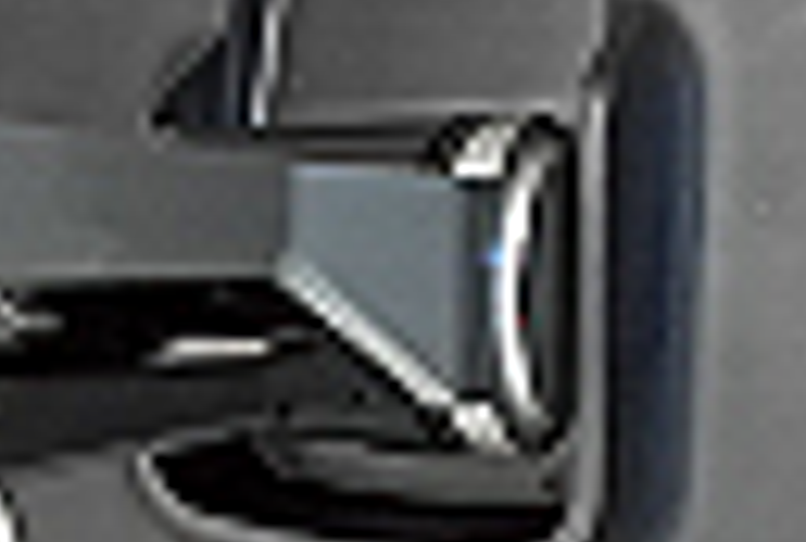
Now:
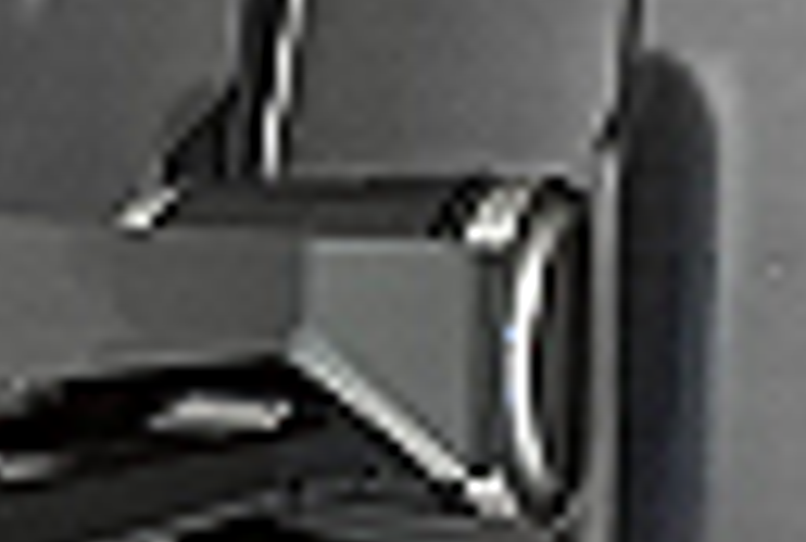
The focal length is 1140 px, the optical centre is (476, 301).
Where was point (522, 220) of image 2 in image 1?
[509, 155]
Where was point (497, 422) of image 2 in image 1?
[485, 353]
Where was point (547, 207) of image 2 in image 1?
[535, 143]
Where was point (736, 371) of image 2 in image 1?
[724, 306]
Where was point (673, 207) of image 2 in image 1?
[661, 145]
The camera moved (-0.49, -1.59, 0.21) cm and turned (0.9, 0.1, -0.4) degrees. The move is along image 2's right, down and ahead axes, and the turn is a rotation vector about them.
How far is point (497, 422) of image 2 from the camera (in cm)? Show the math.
Same point in image 1: (485, 353)
Lens distortion: small
With the camera's turn undone = (485, 353) rotated by (-0.9, -0.1, 0.4) degrees = (483, 371)
Disparity in y = 371 - 422 = -51 px
Pixels from centre = 371 - 301 = 70 px
Depth = (focal length × move down - pixels from centre × move ahead) / disparity = (1140 × (-1.59) - 70 × 0.21) / (-51) = (-1812.6 - 14.7) / (-51) = -1827.3 / (-51) = 35.8 cm
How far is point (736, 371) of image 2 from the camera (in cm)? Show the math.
Same point in image 1: (724, 306)
Lens distortion: small
With the camera's turn undone = (724, 306) rotated by (-0.9, -0.1, 0.4) degrees = (722, 326)
Disparity in y = 326 - 371 = -45 px
Pixels from centre = 326 - 301 = 25 px
Depth = (focal length × move down - pixels from centre × move ahead) / disparity = (1140 × (-1.59) - 25 × 0.21) / (-45) = (-1812.6 - 5.25) / (-45) = -1817.85 / (-45) = 40.4 cm
